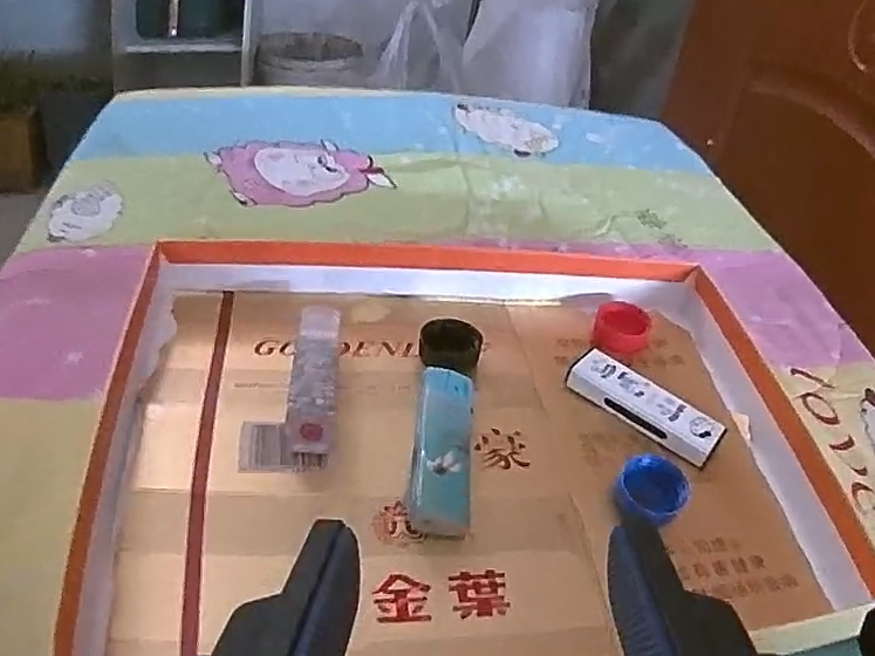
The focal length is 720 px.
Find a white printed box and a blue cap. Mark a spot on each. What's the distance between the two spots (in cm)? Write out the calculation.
White printed box: at (646, 409), depth ≈ 32.5 cm
Blue cap: at (651, 485), depth ≈ 29.7 cm
Gap in the image plane ≈ 3.0 cm
Depth gap = 32.5 - 29.7 = 2.8 cm
Distance = sqrt(gap in the image plane^2 + depth gap^2) = sqrt(3.0^2 + 2.8^2) = 4.1 cm
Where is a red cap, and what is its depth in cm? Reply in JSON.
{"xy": [622, 327], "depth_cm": 39.2}
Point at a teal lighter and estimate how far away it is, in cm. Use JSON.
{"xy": [444, 453], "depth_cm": 28.1}
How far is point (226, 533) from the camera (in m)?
0.248
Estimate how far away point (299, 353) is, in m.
0.301
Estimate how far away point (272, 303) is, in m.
0.359
